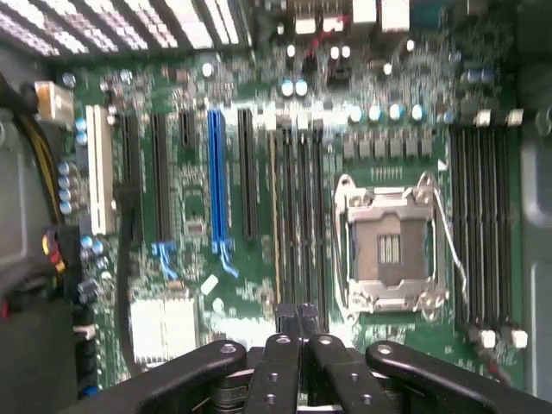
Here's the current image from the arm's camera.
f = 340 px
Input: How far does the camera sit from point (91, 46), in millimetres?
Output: 223
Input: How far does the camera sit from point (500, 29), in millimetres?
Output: 232
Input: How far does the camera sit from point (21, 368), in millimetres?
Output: 182
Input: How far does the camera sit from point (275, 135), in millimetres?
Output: 232
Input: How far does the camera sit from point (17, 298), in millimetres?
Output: 190
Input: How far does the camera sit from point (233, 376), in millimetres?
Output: 94
